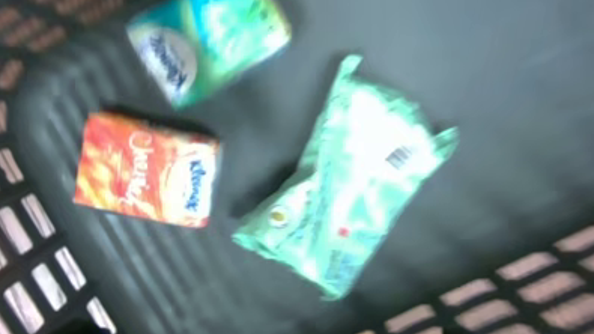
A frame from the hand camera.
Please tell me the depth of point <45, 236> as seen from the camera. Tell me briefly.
About 10.5 inches from the camera.
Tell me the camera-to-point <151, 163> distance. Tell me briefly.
10.3 inches from the camera.
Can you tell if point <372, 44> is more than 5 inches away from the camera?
Yes
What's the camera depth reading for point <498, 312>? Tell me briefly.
It's roughly 10.3 inches from the lens.
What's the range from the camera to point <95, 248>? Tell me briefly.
It's 11.6 inches away.
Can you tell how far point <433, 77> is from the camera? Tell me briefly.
Maybe 11.3 inches.
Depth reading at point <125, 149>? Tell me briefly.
Estimated at 10.2 inches.
